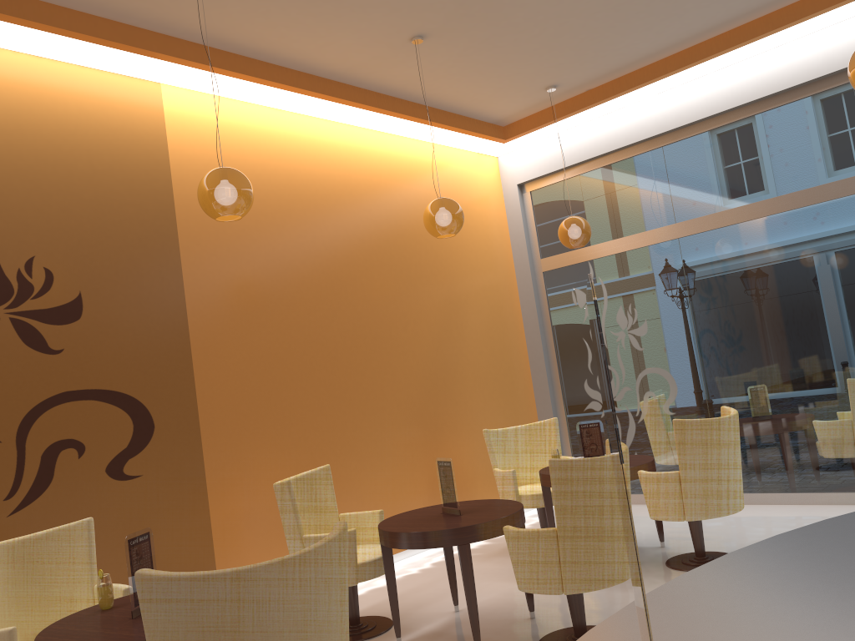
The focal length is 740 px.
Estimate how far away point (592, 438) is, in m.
5.677
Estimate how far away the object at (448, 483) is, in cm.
444.1
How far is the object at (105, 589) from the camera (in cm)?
329.4
